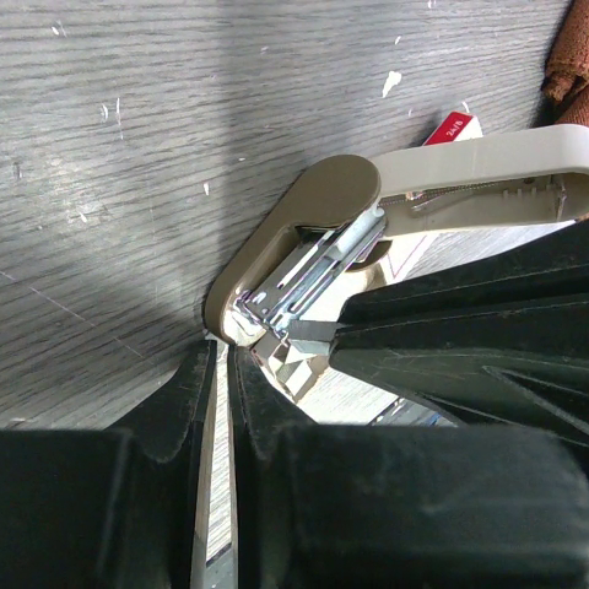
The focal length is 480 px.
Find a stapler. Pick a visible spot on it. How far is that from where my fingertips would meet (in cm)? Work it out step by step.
Where the fingertips would meet: pixel (218, 351), depth ~ 14.9 cm
Stapler: pixel (350, 203), depth ~ 13.4 cm
Forward = object depth - fingertip depth = 13.4 - 14.9 = -1.5 cm
Right of the fingertips ~ 3.7 cm
Down from the fingertips ~ -4.3 cm
Distance = sqrt(forward**2 + right**2 + down**2) = sqrt((-1.5)**2 + 3.7**2 + (-4.3)**2) = 5.9 cm
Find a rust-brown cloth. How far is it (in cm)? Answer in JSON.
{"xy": [582, 73], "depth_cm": 23.3}
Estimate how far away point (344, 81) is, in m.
0.144
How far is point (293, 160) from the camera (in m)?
0.143
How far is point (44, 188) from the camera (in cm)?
9.6
